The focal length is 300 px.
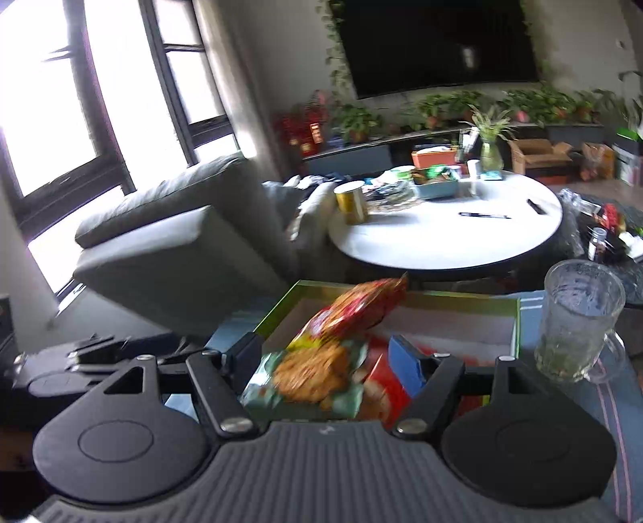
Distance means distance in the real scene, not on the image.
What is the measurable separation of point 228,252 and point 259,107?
201.1 cm

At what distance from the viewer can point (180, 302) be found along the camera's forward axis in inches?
27.46

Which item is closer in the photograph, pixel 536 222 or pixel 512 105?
pixel 536 222

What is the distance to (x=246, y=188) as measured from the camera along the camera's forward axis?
22.16 inches

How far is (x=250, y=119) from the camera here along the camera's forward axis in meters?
2.027

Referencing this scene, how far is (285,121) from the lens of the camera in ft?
7.078

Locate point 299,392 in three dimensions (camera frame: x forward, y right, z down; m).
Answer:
(0.236, -0.020, 0.105)

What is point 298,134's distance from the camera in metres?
2.201

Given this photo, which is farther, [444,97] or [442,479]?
[444,97]

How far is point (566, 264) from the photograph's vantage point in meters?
0.223

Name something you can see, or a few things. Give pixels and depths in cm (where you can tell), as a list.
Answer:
- pale green bag [306,382]: 24.0 cm
- glass mug [575,322]
- green-rimmed cardboard box [514,321]

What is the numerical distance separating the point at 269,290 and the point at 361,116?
1848 mm

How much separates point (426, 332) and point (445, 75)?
2.333 m

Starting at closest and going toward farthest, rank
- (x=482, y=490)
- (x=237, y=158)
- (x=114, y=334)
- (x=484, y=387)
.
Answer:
(x=482, y=490) → (x=484, y=387) → (x=237, y=158) → (x=114, y=334)

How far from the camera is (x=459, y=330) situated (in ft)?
0.971

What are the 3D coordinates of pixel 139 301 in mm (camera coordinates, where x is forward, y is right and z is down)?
(723, -519, 94)

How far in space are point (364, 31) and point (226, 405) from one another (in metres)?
2.546

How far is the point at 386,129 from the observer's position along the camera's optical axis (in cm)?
215.4
